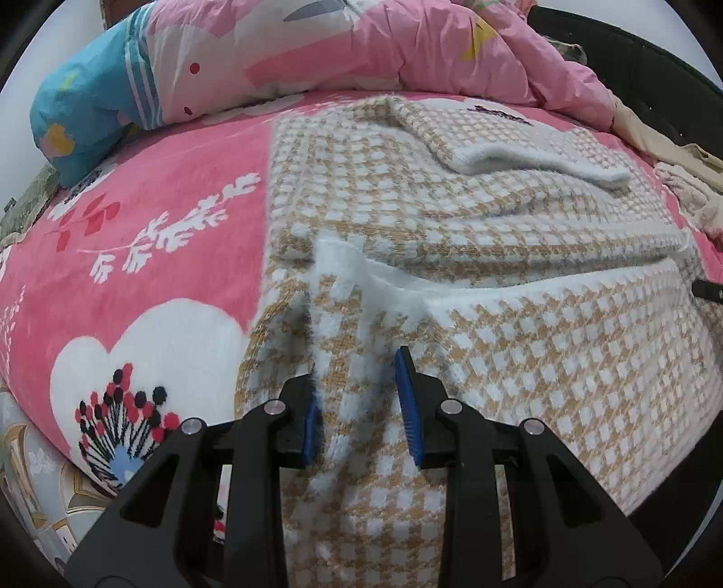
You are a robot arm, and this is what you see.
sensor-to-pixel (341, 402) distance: 9cm
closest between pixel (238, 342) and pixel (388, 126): pixel (238, 342)
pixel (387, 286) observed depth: 12cm
